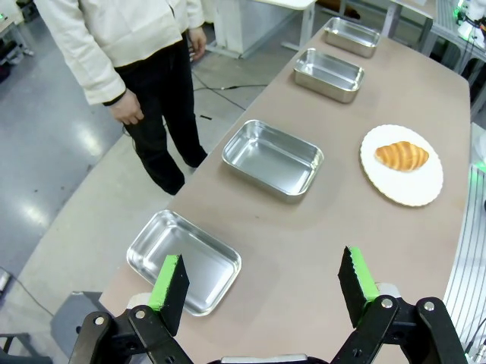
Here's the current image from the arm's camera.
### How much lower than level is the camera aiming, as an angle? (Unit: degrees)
60

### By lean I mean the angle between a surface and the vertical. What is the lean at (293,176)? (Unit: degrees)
90

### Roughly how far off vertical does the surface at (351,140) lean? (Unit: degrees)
90

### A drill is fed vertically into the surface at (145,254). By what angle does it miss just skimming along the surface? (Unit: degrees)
29

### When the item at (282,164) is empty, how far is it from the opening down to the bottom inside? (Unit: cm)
4.9

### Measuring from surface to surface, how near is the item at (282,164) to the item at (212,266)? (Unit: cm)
12.9

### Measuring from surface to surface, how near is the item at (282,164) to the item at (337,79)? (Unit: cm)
19.6

